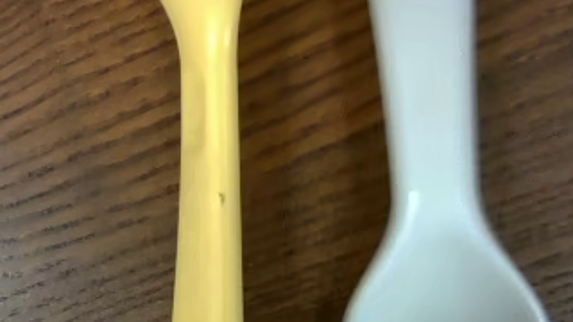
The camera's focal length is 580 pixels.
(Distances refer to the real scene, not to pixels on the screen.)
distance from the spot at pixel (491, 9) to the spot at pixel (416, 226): 3.8 centimeters
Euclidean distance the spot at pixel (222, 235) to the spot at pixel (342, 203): 2.2 centimeters
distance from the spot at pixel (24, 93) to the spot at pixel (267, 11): 4.7 centimeters
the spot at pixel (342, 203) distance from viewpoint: 10.3 centimeters
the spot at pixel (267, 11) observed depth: 10.3 centimeters
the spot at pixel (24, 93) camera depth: 10.5 centimeters
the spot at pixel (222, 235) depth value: 9.5 centimeters
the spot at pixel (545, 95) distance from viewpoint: 10.2 centimeters
